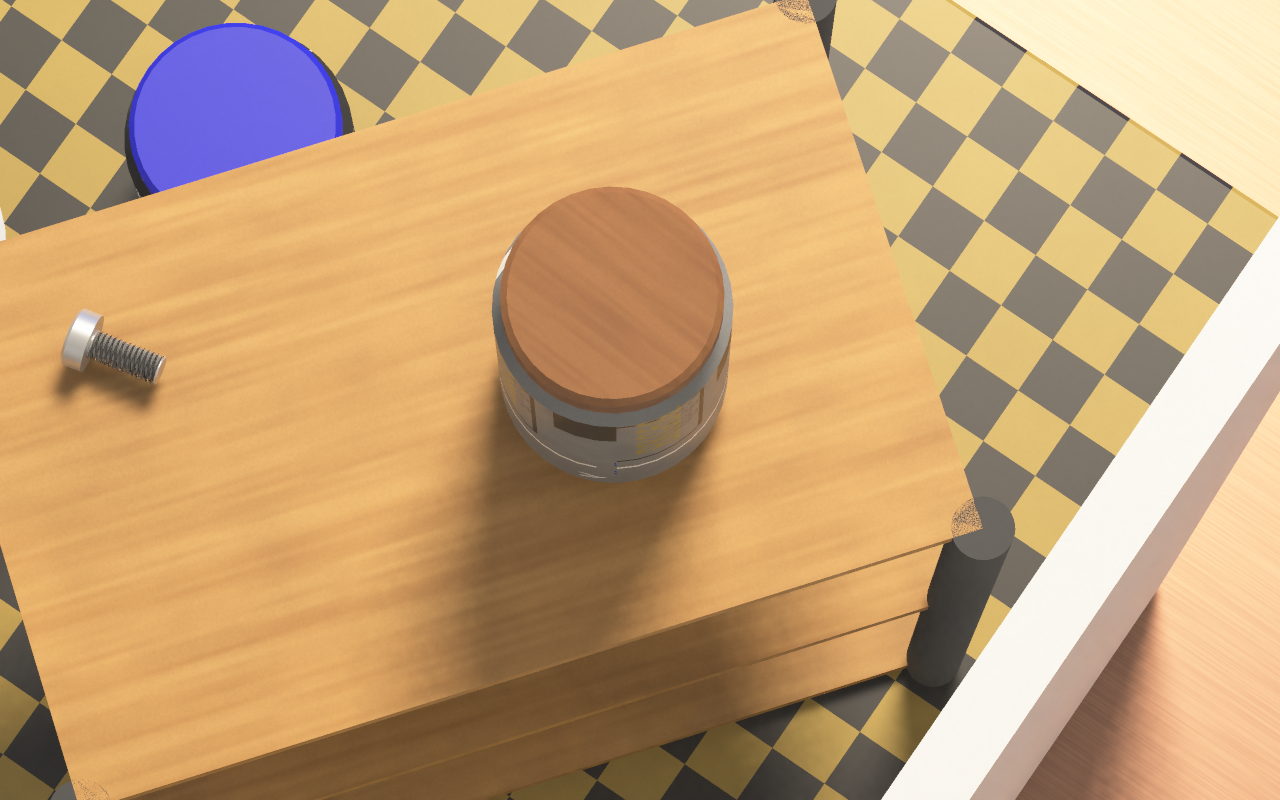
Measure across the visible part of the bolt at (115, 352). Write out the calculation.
Real size ≈ 3.2 cm
Edge pixels: (67, 334), (162, 370)
Size in pixels = √((162 - 67)² + (370 - 334)²) = 102 px
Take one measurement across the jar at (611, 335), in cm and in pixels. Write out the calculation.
Real size ≈ 7.0 cm
Edge pixels: (494, 335), (730, 335)
Size in pixels = 730 - 494 = 236 px
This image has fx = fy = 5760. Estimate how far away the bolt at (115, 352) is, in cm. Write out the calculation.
Distance = focal length × real size / size in pixels = 5760 × 3.2 / 102 = 180.7 cm
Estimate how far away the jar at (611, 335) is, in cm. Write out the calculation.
Distance = focal length × real size / size in pixels = 5760 × 7.0 / 236 = 170.8 cm
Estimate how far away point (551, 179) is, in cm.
182.8
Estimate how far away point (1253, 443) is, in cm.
302.3
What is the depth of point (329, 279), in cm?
182.2
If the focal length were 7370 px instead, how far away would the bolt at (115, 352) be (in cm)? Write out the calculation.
Distance = focal length × real size / size in pixels = 7370 × 3.2 / 102 = 231.2 cm
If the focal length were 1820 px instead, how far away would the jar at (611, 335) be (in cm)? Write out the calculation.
Distance = focal length × real size / size in pixels = 1820 × 7.0 / 236 = 54.0 cm
